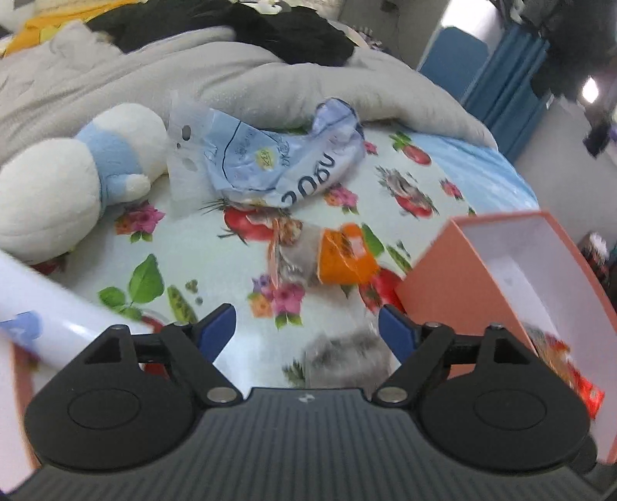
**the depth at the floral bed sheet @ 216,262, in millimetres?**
271 mm

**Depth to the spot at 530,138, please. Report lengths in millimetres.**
1639 mm

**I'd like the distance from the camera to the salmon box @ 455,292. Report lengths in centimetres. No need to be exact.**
23 cm

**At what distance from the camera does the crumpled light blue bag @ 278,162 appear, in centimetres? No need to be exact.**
35 cm

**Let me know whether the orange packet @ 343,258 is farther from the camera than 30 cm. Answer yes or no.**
no

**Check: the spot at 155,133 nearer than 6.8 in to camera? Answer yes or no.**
no

